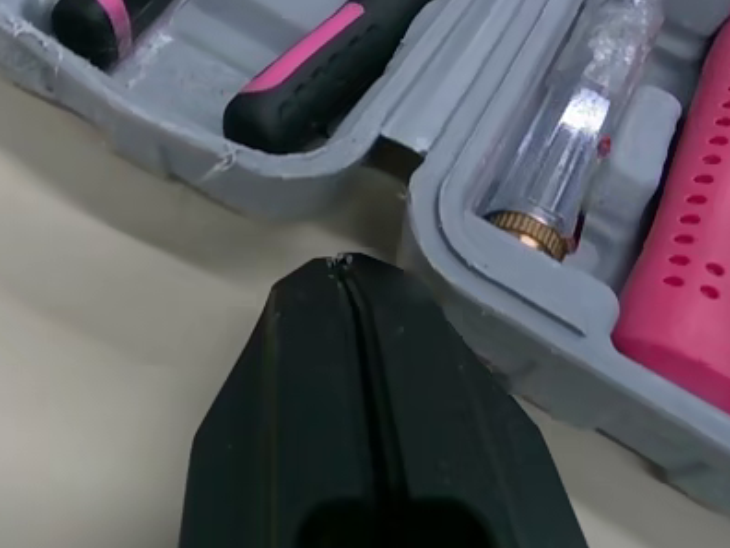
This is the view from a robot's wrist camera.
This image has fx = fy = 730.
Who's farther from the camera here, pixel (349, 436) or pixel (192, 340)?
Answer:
Pixel (192, 340)
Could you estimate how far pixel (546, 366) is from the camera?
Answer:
9.8 cm
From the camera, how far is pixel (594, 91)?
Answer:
12.2 cm
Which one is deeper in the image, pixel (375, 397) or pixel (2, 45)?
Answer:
Pixel (2, 45)
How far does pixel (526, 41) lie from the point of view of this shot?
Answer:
11.7 cm
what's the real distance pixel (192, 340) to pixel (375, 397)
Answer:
4.5 cm
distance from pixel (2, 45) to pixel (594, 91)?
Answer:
9.5 cm
